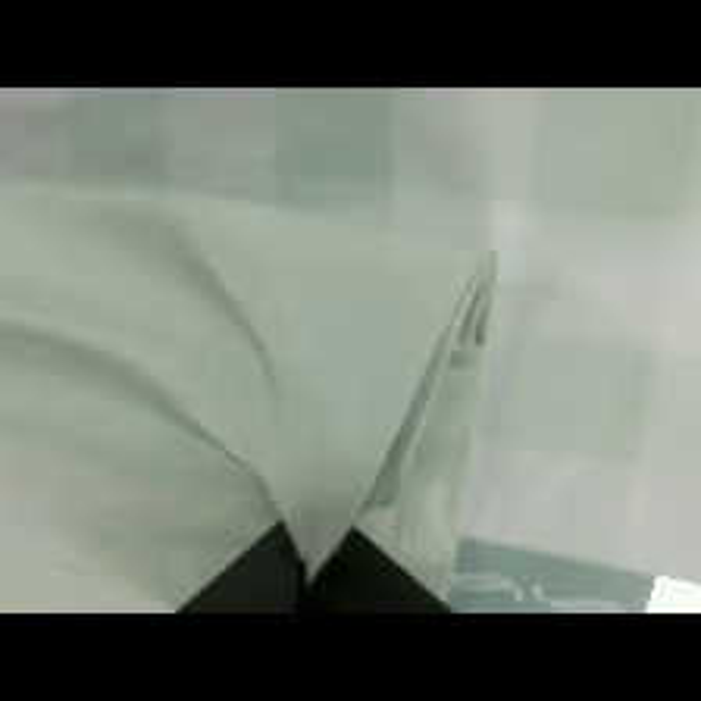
Input: does the point at (308, 192) sit further than 40 cm away from the lens
Answer in JSON.
Output: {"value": false}
Input: Tell me how far into the scene the point at (517, 402) sits, measured from the camera. Measure in centimetres. Answer in JSON.
Output: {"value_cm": 23.9}
Input: Could you estimate how far the point at (136, 145) is from the camera? Measure in centimetres. Answer in JSON.
Output: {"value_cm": 25.7}
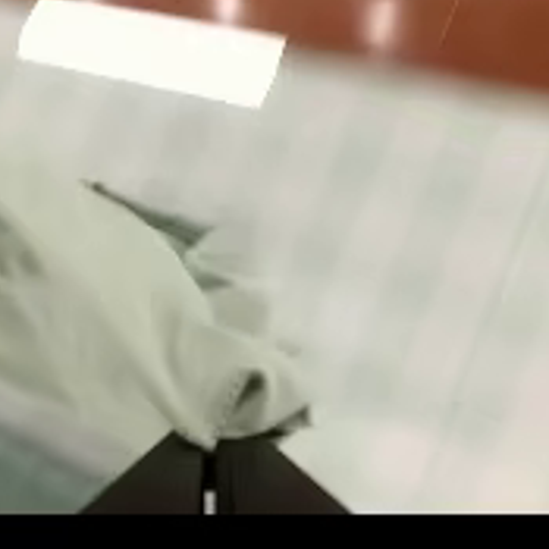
Input: does the point at (378, 158) sit further than 100 cm away from the lens
Answer in JSON.
Output: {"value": false}
Input: Tell me how far into the scene the point at (299, 356) sits, measured from the camera. Measure in centimetres. Answer in JSON.
Output: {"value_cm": 53.8}
Input: Could you estimate how far the point at (418, 133) is from the camera? Measure in centimetres. Answer in JSON.
Output: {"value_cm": 55.7}
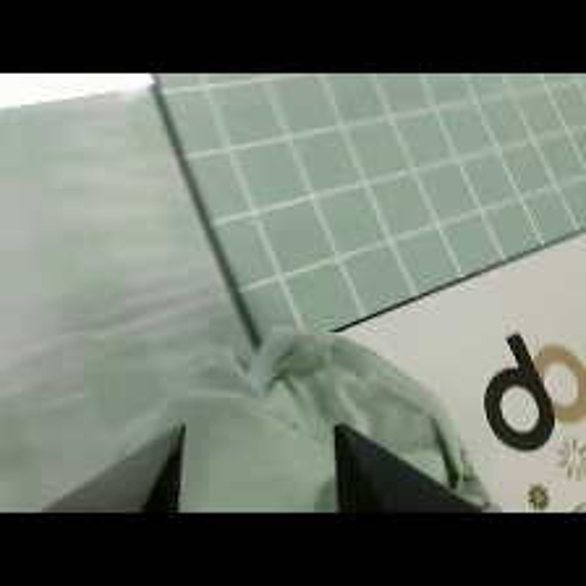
Input: does the point at (249, 487) sit further than 20 cm away from the lens
Answer in JSON.
Output: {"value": true}
Input: Tell me how far into the scene the point at (446, 215) sits, measured from the camera. Measure in centimetres. Answer in JSON.
Output: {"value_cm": 50.2}
Input: Could you estimate how far the point at (404, 474) is from the camera? Measure in centimetres. Answer in JSON.
Output: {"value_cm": 15.2}
